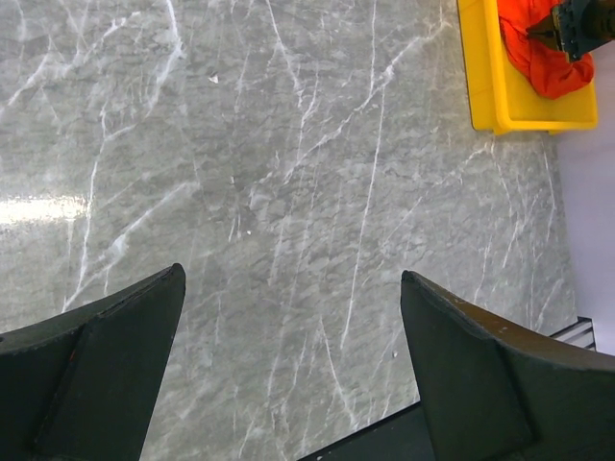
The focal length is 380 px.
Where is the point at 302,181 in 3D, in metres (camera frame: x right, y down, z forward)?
(-0.004, -0.058, 0.421)

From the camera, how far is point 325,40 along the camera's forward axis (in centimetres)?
44.1

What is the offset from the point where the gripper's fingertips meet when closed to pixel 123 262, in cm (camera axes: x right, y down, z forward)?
(-15.7, 0.9, 18.5)

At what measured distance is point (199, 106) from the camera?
370 mm

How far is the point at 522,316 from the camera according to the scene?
59.9 cm

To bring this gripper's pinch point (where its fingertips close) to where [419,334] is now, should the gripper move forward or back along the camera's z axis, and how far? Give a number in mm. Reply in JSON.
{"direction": "back", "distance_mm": 23}

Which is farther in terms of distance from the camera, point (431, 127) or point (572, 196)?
point (572, 196)

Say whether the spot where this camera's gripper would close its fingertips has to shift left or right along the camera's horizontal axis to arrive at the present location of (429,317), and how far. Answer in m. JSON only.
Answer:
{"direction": "right", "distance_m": 0.044}

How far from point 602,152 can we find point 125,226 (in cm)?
72.8

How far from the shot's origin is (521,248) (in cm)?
60.3

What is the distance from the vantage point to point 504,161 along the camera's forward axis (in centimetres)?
59.0

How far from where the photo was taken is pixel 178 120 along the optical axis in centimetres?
36.0

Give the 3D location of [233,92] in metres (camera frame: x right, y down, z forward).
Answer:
(-0.075, -0.145, 0.387)

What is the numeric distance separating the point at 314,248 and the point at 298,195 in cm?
6.2

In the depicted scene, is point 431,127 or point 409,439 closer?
point 409,439

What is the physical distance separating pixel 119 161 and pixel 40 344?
300 millimetres

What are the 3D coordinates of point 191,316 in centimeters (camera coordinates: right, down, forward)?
(-11.0, 8.0, 36.1)

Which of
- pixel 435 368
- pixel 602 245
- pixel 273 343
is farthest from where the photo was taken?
pixel 602 245

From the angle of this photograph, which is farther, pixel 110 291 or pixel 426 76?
pixel 426 76

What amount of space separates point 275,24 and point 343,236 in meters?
0.249

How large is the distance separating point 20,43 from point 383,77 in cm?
37.9

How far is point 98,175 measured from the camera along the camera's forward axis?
0.327m

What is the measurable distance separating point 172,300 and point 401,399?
0.424 meters

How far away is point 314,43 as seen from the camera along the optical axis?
1.423 ft

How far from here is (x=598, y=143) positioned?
0.623m

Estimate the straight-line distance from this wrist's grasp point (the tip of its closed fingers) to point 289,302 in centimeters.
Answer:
26.6

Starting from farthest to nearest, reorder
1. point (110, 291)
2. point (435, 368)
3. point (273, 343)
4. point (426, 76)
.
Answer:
point (426, 76)
point (273, 343)
point (110, 291)
point (435, 368)
